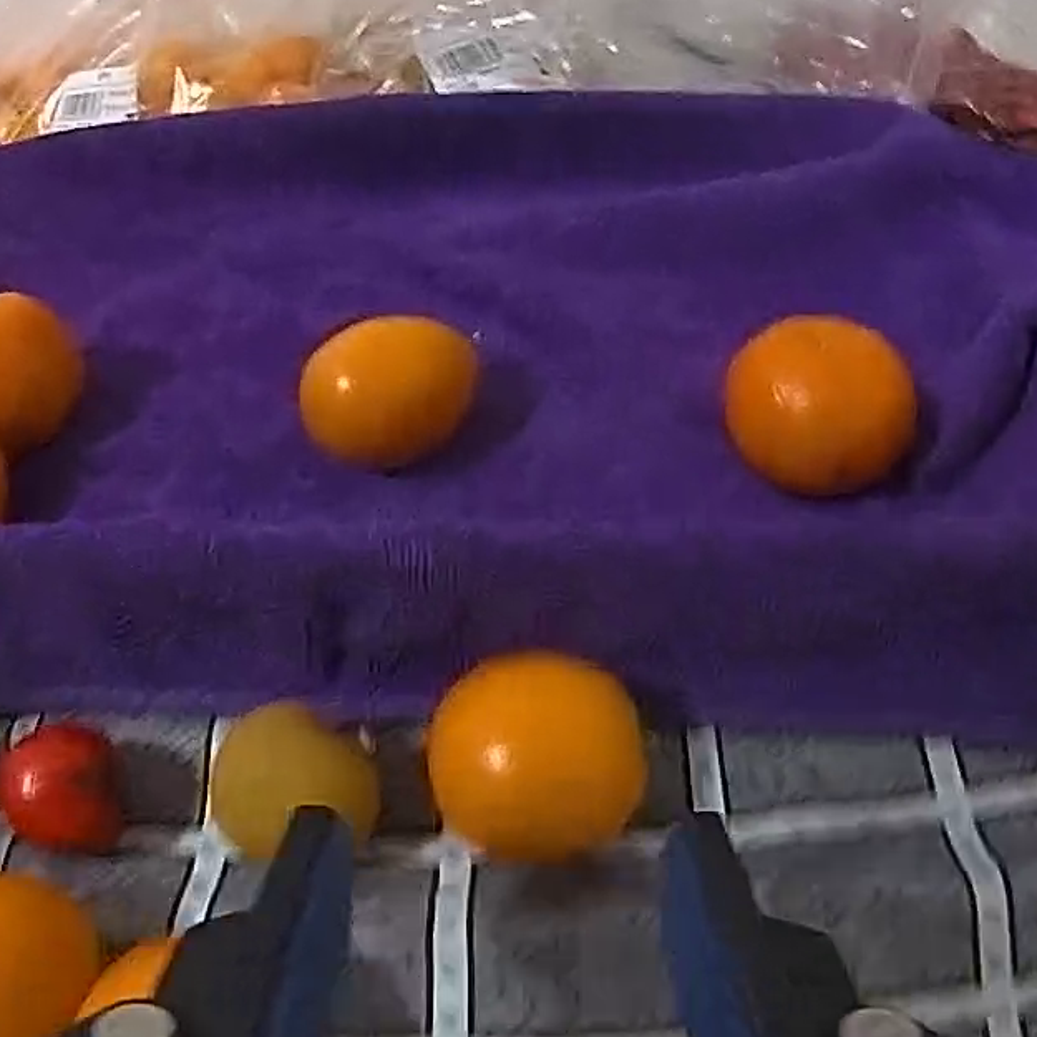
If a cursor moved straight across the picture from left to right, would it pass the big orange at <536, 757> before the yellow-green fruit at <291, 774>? no
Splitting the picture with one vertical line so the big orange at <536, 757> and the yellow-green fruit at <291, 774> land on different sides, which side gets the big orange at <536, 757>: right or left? right
